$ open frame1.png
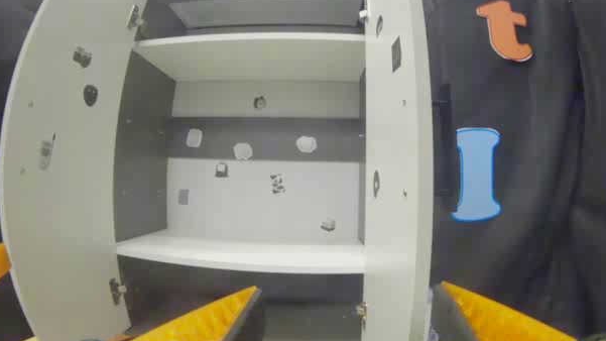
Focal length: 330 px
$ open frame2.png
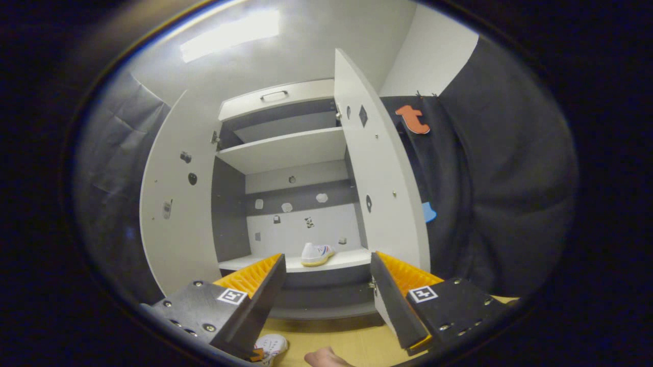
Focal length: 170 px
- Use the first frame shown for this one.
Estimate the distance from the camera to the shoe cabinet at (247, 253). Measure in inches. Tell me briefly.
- 23.2 in from the camera.
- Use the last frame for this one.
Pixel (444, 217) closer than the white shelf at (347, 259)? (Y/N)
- N
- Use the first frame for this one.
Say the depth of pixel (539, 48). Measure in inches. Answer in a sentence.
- I'd say 31.8 in.
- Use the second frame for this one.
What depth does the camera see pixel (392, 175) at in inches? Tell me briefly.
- 7.7 in from the camera.
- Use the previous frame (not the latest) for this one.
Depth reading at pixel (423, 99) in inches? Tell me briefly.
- Estimated at 10.2 in.
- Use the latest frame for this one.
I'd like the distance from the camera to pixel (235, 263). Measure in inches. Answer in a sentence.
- The camera is 16.5 in from pixel (235, 263).
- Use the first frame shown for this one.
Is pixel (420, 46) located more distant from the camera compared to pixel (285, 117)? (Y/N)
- N
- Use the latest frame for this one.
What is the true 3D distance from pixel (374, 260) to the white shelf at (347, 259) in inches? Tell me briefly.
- 11.4 in or so.
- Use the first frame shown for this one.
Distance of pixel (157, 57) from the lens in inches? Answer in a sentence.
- It's roughly 24.8 in from the lens.
